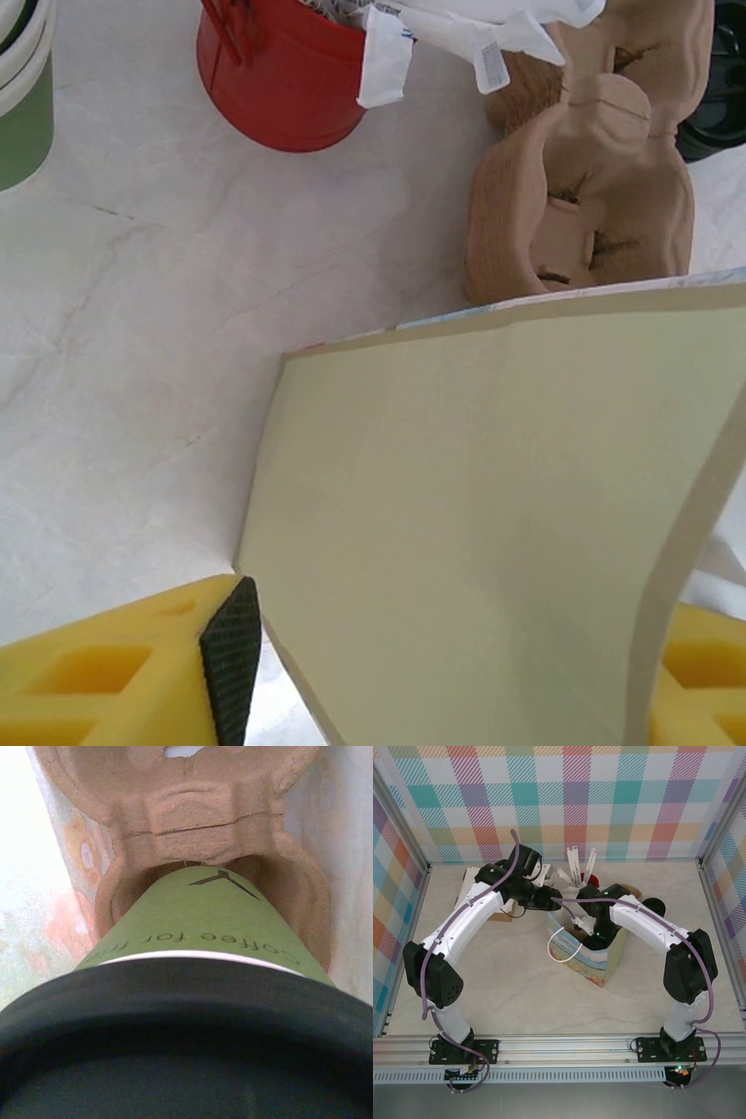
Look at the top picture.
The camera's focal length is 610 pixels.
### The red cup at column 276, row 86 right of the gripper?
No

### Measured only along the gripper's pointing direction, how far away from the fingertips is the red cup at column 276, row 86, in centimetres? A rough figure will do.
21cm ahead.

